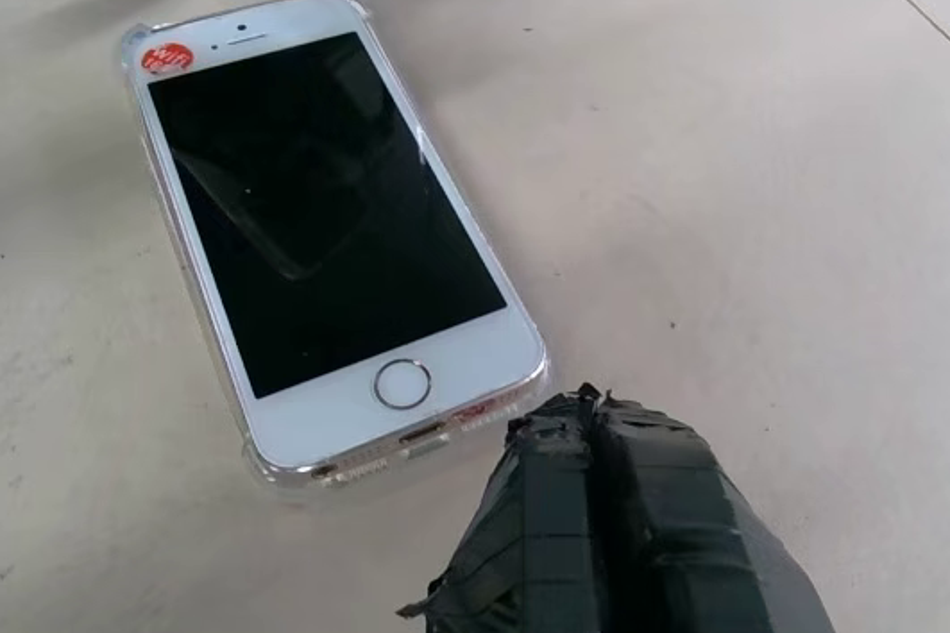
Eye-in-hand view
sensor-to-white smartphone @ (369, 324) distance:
139 mm.
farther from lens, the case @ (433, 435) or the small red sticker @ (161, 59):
The small red sticker.
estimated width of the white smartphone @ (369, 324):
59 mm.
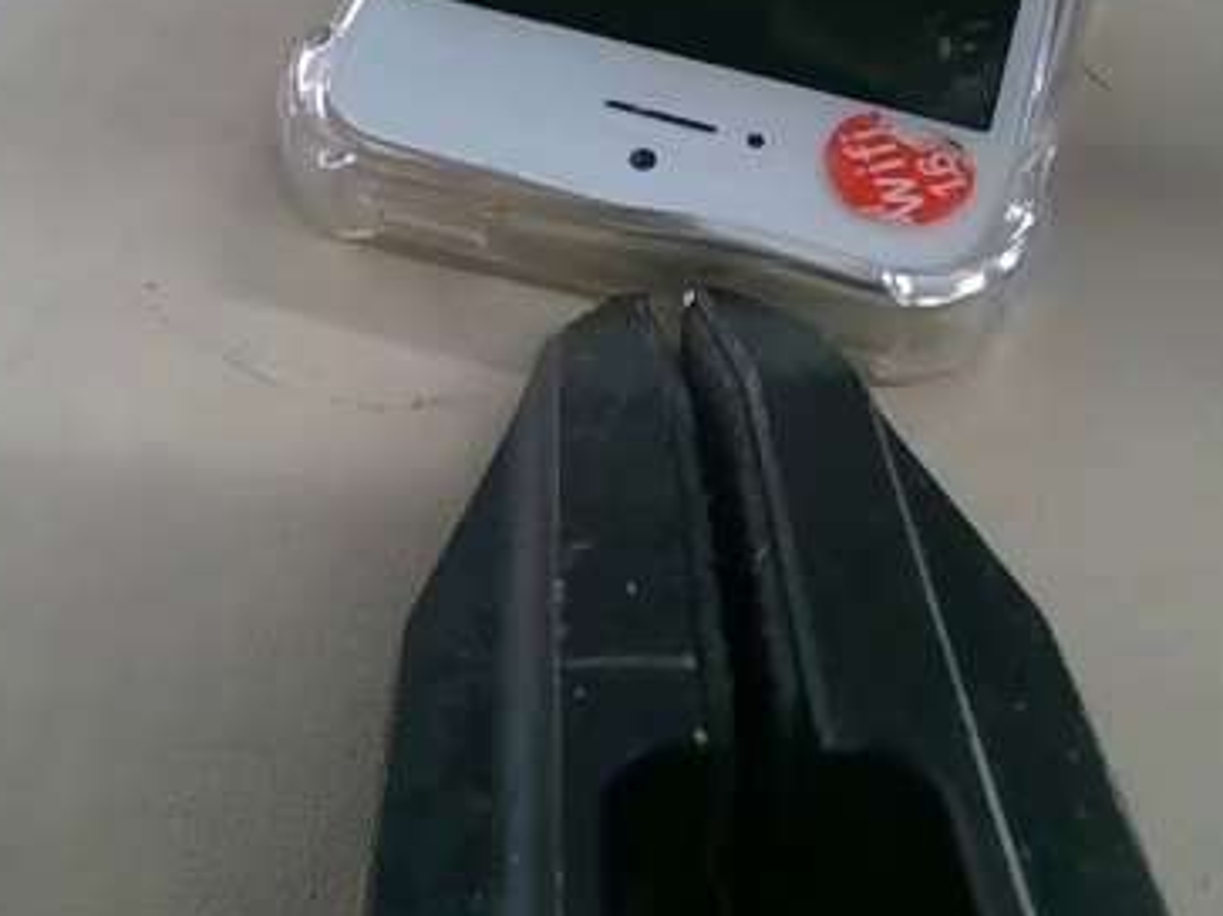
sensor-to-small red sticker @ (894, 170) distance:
99 mm.
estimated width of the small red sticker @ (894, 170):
11 mm.
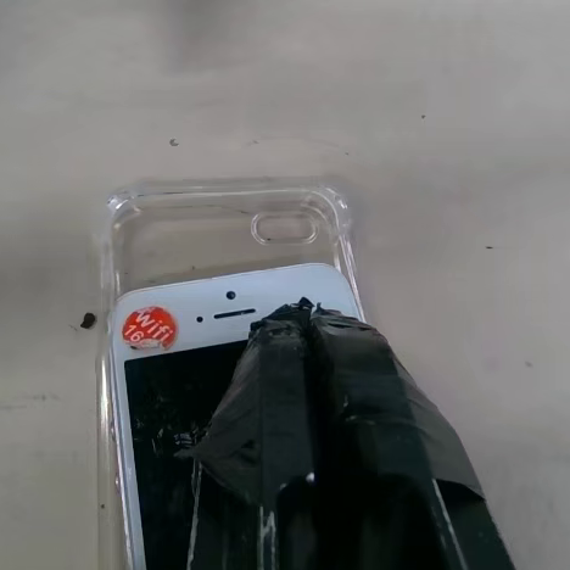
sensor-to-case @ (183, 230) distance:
119 mm.
